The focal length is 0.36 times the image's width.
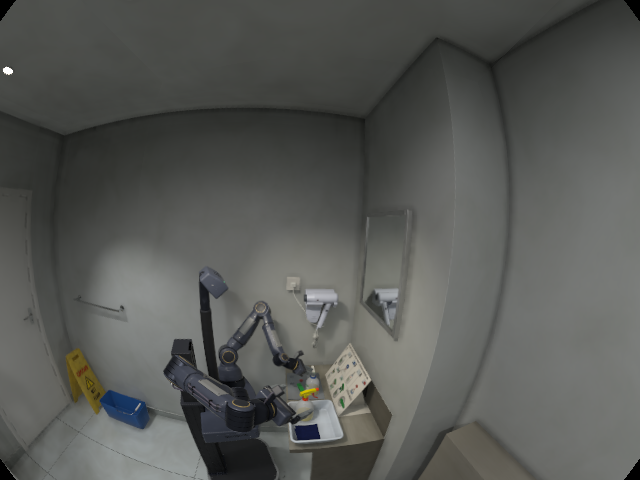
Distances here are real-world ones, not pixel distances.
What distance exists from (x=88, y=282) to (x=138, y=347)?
0.70 meters

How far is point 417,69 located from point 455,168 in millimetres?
533

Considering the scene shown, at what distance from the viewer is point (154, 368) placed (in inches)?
54.06

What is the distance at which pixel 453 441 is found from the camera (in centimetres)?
55.2

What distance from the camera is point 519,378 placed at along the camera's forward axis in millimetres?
504

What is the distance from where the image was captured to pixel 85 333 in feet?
4.06

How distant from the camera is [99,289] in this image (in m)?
1.26

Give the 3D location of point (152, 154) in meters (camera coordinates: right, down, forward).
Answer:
(-1.178, -0.601, 1.271)

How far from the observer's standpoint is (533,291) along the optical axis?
0.54 meters

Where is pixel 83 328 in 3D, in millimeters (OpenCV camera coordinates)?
(-2169, 812, 1233)

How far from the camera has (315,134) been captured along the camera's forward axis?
56.47 inches

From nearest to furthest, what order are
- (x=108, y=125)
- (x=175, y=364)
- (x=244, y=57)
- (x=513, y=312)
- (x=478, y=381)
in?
(x=175, y=364)
(x=513, y=312)
(x=478, y=381)
(x=244, y=57)
(x=108, y=125)

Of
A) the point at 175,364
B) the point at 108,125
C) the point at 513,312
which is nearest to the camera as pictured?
the point at 175,364

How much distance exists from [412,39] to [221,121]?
124.4cm

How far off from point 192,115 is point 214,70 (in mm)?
537

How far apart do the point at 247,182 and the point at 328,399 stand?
1.43 m

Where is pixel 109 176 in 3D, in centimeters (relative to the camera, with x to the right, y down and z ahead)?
(-160.1, -48.3, 121.7)

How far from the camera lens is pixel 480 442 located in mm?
502

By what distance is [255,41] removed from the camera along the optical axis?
70.6 centimetres

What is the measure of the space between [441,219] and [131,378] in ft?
8.35

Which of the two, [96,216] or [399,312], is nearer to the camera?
[399,312]

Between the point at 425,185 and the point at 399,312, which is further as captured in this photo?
the point at 399,312

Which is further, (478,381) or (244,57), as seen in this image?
(244,57)
